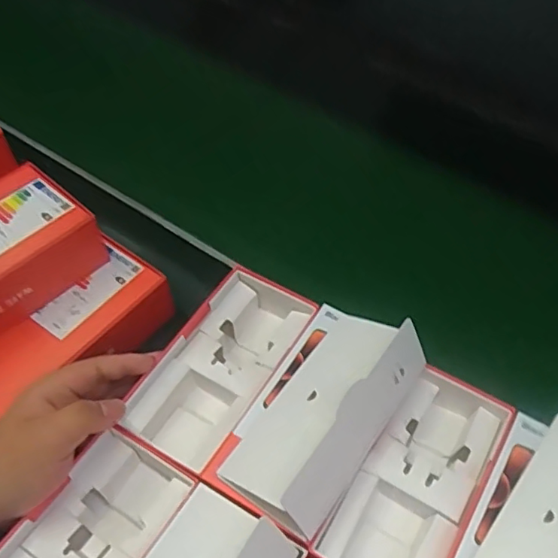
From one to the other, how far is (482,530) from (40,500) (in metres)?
0.302

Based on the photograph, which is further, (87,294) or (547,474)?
(87,294)

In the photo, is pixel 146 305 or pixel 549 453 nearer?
pixel 549 453

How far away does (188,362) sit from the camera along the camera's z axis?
47.3 centimetres

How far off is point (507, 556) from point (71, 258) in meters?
0.395

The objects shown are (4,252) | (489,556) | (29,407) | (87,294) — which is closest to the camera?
(489,556)

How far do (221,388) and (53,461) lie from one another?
141 mm

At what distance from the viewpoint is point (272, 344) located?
19.11 inches

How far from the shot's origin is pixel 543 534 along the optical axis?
1.149 ft

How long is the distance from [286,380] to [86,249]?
0.199 m

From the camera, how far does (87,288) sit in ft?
1.625

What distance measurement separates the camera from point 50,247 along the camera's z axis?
0.457m

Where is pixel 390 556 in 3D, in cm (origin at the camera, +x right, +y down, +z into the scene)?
(8.3, 20.7, 39.8)

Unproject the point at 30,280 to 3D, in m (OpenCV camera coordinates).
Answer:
(-0.194, 0.004, 0.453)

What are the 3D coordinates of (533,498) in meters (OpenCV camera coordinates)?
(0.175, 0.152, 0.369)

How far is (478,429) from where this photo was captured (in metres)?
0.432

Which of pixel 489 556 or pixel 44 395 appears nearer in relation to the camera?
pixel 489 556

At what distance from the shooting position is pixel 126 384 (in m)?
0.443

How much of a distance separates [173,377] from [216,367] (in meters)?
0.036

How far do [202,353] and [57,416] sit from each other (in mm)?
132

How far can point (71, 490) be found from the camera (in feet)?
1.314

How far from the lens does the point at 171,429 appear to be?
46.4 cm

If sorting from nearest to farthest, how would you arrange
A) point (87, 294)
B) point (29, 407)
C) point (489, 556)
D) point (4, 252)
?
point (489, 556) → point (29, 407) → point (4, 252) → point (87, 294)
